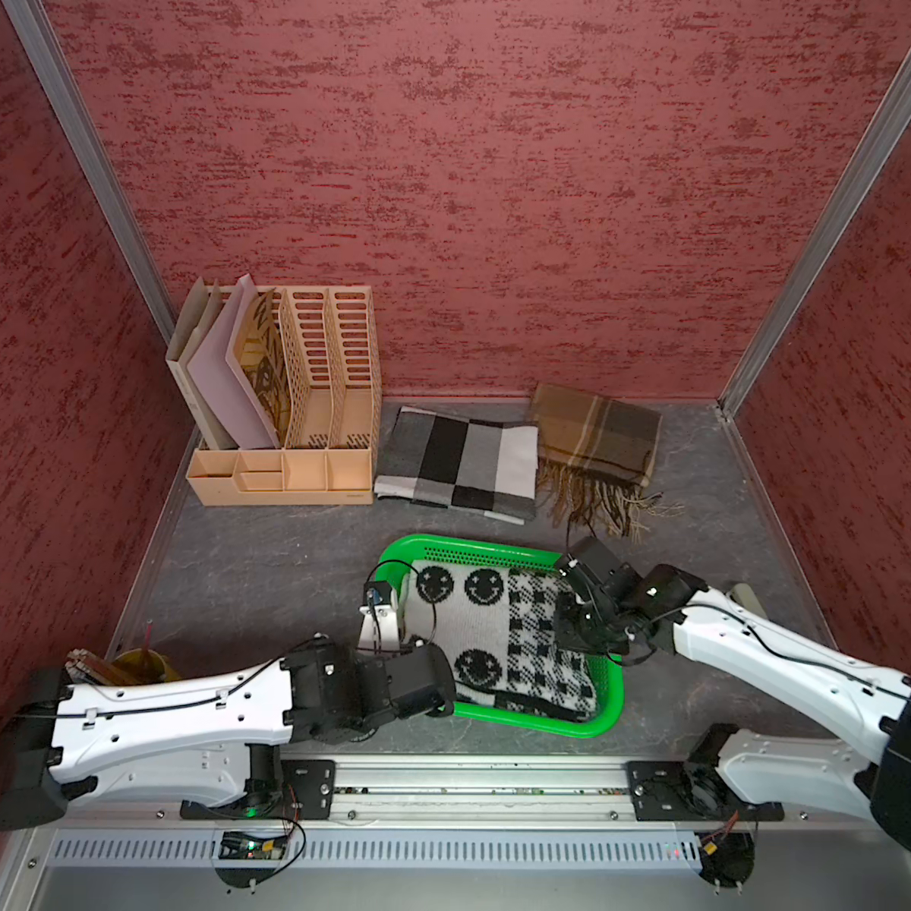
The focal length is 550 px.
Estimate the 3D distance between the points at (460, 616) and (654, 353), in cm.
71.1
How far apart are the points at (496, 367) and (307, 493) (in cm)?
48.6
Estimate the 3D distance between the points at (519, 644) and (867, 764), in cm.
41.6
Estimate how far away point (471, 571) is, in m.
0.90
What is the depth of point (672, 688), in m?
0.85
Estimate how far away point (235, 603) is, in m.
0.93
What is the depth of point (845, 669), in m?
0.46
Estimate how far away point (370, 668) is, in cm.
55.5
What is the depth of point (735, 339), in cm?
114.1
